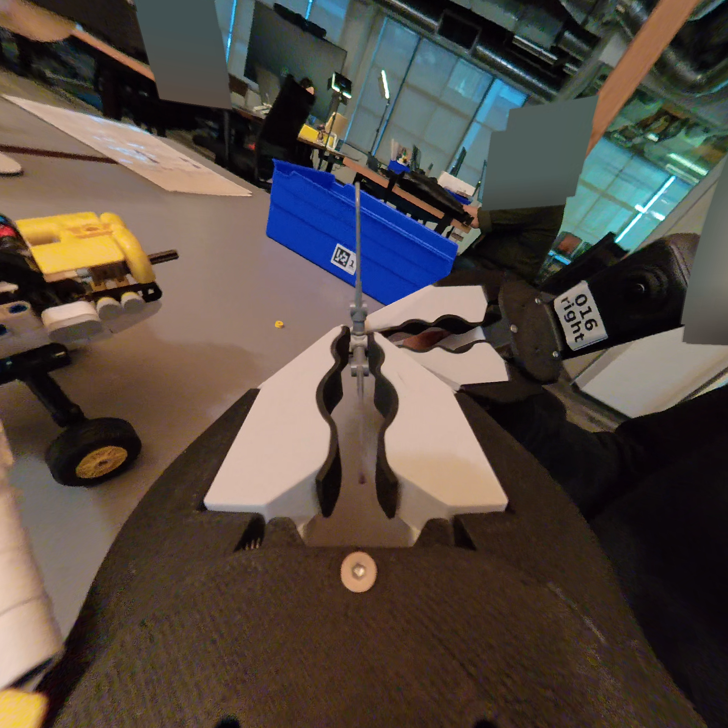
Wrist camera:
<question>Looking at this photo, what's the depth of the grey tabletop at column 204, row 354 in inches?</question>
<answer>9.1 in.</answer>
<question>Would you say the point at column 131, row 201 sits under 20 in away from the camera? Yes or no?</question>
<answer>Yes.</answer>
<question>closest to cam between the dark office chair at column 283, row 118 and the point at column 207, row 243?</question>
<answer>The point at column 207, row 243.</answer>
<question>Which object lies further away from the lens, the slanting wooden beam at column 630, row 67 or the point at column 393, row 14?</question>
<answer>The point at column 393, row 14.</answer>
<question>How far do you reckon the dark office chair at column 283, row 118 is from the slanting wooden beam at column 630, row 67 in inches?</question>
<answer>89.1 in.</answer>
